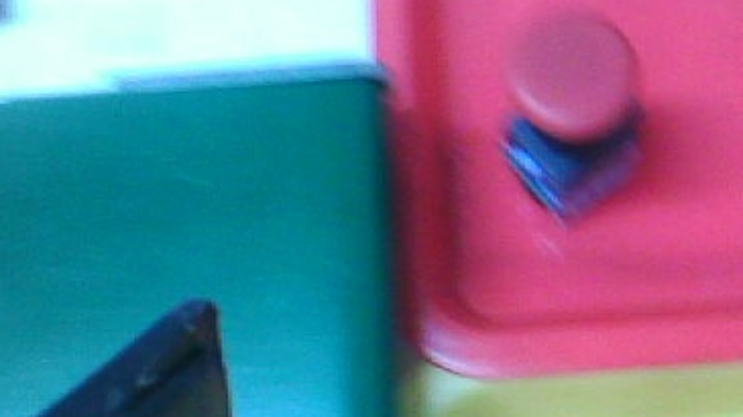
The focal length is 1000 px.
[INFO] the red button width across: 3.5 cm
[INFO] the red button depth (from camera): 27.7 cm
